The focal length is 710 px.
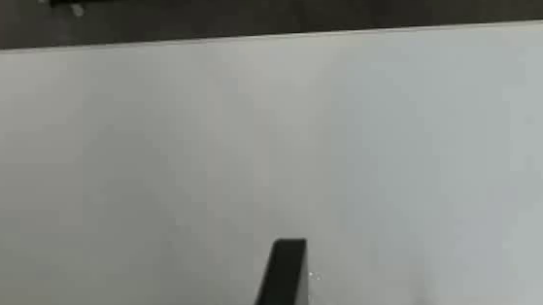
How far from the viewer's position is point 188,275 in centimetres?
42.5

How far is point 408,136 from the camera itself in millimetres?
429

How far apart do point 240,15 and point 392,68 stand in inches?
34.25

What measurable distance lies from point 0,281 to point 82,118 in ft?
0.34

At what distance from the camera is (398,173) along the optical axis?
16.91 inches

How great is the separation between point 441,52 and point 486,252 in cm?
12.8

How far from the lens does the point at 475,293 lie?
0.44 meters

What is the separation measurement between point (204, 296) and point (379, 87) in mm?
162

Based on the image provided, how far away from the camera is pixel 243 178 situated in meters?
0.42

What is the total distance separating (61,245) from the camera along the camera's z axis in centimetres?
42.1

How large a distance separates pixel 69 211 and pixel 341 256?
6.23 inches

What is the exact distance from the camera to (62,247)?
421mm

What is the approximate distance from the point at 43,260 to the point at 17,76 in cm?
10.4

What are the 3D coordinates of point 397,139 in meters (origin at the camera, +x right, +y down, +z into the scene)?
(0.077, -0.008, 0.429)

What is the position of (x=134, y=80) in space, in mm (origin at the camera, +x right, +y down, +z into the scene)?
(-76, -41, 420)

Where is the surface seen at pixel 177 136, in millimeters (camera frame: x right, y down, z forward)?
(-53, -9, 422)

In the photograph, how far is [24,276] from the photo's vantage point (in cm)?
42.0

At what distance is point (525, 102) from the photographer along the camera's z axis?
0.43 meters
